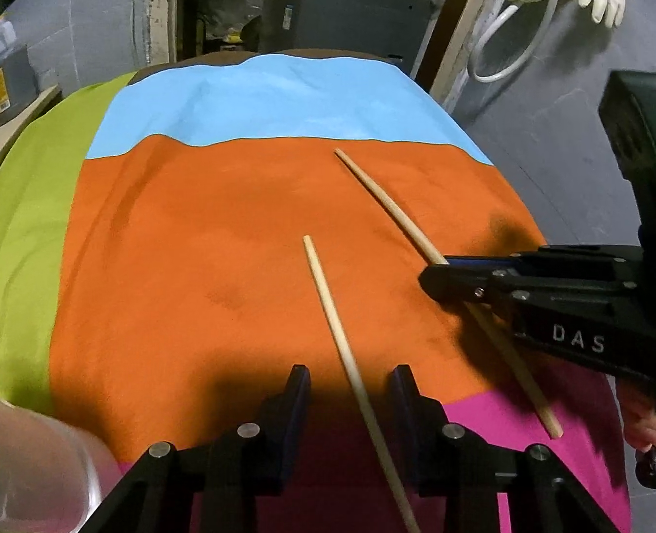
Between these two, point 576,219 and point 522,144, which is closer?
point 576,219

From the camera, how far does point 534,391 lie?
0.123m

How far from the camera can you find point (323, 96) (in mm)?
242

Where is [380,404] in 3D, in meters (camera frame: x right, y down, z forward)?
(0.022, 0.058, 0.117)

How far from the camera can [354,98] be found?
0.819ft

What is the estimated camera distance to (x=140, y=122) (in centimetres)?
18.5

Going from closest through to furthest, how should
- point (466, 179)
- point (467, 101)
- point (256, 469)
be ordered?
point (256, 469) → point (466, 179) → point (467, 101)

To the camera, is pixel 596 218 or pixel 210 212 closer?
pixel 210 212

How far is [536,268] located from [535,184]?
0.672 m

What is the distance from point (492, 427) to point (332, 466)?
0.079m

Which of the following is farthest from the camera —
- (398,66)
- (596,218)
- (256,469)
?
(398,66)

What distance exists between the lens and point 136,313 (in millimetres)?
120

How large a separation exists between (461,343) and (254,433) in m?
0.110

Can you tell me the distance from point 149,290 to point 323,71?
0.277 m

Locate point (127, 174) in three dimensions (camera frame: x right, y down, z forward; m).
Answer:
(-0.130, -0.063, 0.156)

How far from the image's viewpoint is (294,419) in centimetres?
8.4

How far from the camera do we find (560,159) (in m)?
0.525

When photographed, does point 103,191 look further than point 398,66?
No

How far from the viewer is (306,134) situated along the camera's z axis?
210 millimetres

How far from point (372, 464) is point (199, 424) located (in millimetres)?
73

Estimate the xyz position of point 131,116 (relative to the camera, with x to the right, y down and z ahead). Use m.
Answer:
(-0.166, -0.130, 0.189)

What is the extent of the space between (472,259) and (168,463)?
16.5cm

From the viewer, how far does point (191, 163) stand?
6.88 inches
